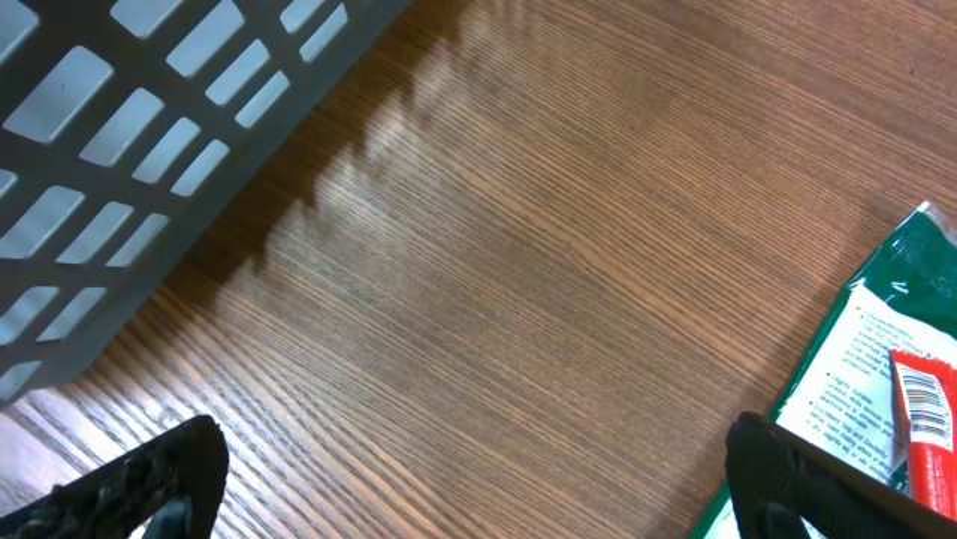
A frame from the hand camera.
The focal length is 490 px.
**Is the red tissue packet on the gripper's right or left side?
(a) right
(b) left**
(a) right

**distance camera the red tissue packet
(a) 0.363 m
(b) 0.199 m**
(b) 0.199 m

